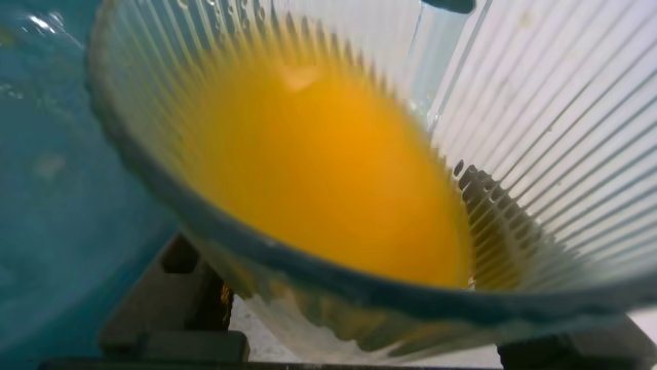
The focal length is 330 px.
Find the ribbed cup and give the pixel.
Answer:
(534, 93)

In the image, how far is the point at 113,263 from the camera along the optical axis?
0.586 ft

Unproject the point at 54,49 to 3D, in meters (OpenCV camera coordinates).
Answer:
(-0.150, -0.077, 0.182)

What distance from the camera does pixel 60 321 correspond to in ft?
0.519

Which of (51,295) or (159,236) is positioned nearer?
(51,295)

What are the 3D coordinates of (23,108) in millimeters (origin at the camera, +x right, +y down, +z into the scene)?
(-157, -42, 171)

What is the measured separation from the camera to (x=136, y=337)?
6.2cm

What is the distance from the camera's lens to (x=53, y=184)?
0.173m

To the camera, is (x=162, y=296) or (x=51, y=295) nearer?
(x=162, y=296)

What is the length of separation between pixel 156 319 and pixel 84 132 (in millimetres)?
169

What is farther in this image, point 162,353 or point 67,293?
point 67,293

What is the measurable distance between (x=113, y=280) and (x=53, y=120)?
0.092 m

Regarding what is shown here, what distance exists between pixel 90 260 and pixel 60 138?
0.225 feet

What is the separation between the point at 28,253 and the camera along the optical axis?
0.159 m

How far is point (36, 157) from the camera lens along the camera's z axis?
0.170 metres

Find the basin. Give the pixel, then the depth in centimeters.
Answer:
[46, 206], 16.8 centimeters

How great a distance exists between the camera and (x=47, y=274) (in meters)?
0.161

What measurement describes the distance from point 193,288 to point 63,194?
0.485 feet

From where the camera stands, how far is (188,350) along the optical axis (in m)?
0.060
